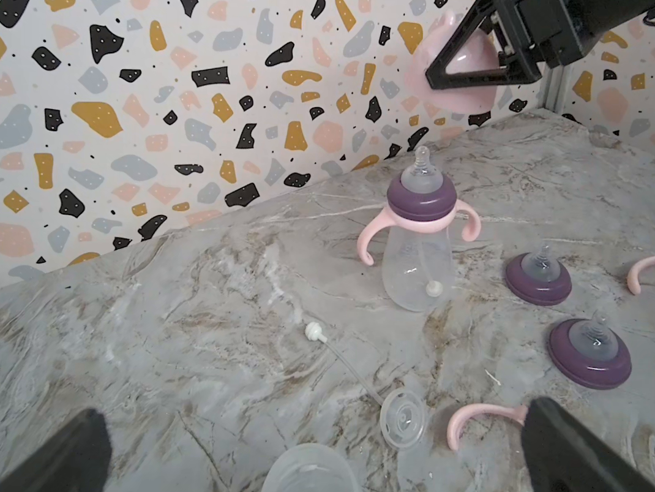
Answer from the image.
Prompt: Approach-axis distance from fingertips to the bottle located at column 423, row 204, please. Report lengths in meters.
Response: 0.274 metres

Prompt: Do you need to move left to be aligned with the bottle located at column 423, row 204? Return a boolean.
Response: false

